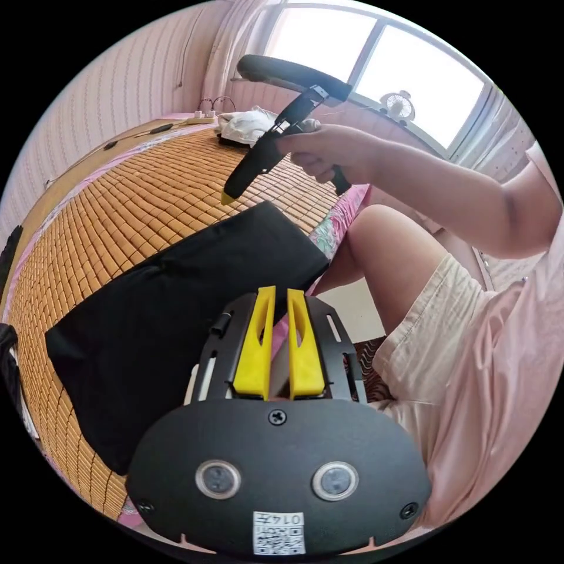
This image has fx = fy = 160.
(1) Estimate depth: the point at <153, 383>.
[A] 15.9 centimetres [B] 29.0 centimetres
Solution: A
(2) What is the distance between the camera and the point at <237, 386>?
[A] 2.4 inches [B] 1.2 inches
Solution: A
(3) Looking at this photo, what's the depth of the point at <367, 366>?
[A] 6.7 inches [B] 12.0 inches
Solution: B
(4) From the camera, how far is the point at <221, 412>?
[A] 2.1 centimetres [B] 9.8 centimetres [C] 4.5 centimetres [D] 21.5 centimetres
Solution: C
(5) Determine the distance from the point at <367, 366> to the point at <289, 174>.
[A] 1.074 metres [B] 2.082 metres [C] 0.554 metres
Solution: C
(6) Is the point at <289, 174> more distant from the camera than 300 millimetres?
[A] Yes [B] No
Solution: A
